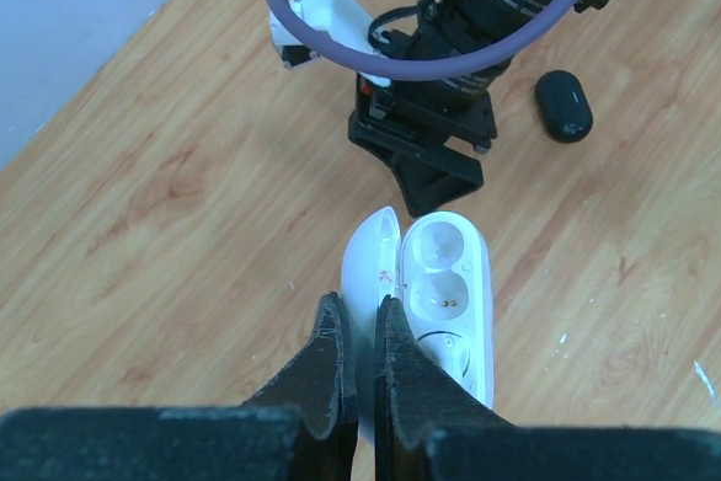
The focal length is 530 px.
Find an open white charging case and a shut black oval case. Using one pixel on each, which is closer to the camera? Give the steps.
Open white charging case: at (443, 290), depth ≈ 13.5 cm
Shut black oval case: at (564, 105), depth ≈ 44.1 cm
Depths: 13.5 < 44.1
Answer: open white charging case
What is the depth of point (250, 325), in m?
0.435
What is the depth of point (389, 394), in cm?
8.3
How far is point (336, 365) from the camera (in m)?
0.094
